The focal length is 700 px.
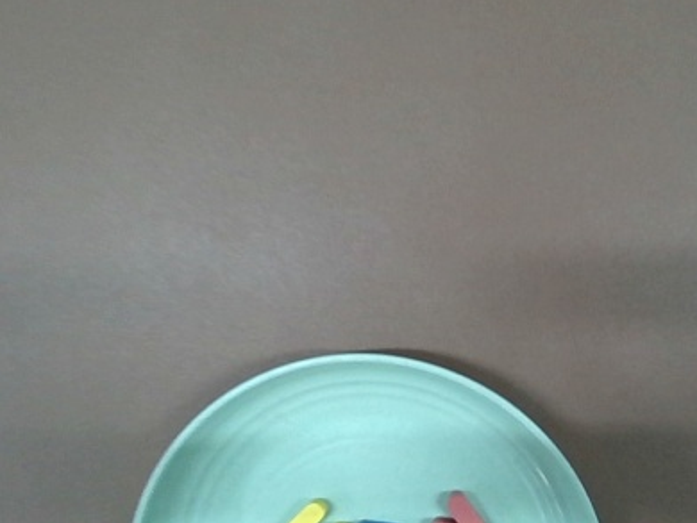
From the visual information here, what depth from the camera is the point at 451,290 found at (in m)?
0.296

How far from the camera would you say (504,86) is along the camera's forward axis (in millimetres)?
294

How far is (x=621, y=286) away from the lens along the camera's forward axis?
0.929 ft

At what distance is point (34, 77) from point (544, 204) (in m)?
0.229

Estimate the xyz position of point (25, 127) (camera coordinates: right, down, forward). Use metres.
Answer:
(-0.141, -0.058, 0.330)

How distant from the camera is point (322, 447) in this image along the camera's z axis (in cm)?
29.9

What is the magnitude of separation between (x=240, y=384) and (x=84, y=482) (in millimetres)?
101

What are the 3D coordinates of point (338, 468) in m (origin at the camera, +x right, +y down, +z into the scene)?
(-0.004, 0.091, 0.298)

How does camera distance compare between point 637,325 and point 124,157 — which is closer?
point 637,325

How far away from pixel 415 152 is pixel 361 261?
0.052m

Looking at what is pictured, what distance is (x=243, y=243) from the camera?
12.29 inches

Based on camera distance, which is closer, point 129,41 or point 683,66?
point 683,66

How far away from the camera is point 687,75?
0.922 ft

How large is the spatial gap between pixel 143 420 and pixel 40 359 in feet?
0.179

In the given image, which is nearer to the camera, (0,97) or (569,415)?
(569,415)

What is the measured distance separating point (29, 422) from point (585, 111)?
28.3cm

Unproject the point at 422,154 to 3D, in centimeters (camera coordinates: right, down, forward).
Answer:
(3.2, -4.5, 29.9)

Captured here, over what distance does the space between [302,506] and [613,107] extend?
21.7 centimetres

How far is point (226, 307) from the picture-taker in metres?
0.313

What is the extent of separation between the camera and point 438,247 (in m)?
0.297

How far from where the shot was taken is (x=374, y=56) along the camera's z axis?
304mm
